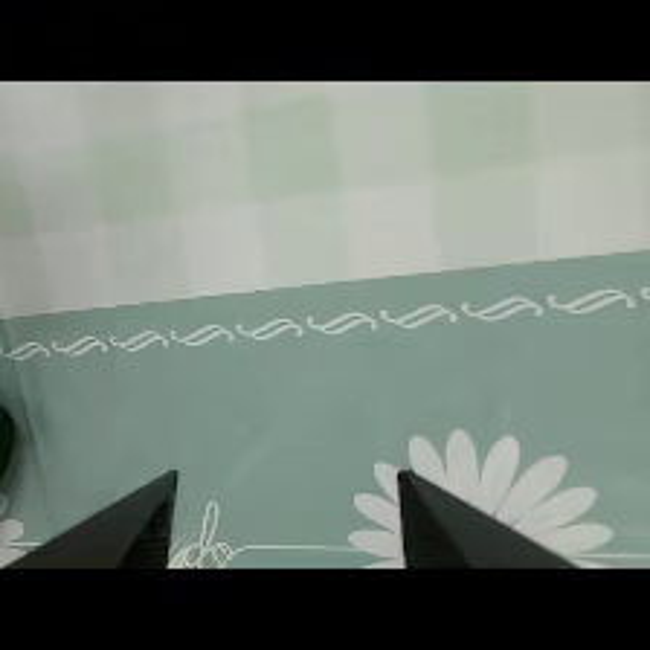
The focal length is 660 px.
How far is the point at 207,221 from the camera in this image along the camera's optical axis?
0.326 m

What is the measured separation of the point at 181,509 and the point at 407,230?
197 mm

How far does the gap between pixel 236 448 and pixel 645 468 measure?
0.644 feet

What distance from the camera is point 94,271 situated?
0.351 metres

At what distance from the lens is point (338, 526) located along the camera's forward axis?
349 mm

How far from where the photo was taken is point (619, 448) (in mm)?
301

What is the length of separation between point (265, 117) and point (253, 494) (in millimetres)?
192

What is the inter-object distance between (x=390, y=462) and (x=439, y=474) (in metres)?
0.025

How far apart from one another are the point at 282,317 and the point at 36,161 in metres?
0.150

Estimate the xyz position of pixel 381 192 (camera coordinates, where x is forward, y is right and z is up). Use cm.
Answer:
(30.0, 4.5, 7.6)

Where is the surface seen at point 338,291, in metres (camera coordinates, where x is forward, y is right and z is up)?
(0.319, 0.027, 0.033)

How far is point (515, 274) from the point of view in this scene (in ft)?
0.968

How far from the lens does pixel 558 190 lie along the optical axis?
11.12 inches

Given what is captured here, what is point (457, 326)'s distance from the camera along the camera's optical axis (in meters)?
0.308

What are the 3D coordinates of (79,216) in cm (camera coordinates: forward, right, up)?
(34.4, -10.5, 7.5)

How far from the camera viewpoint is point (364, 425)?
33.2cm

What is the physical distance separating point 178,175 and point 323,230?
0.251 feet

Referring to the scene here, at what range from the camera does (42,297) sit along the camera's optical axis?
364 millimetres
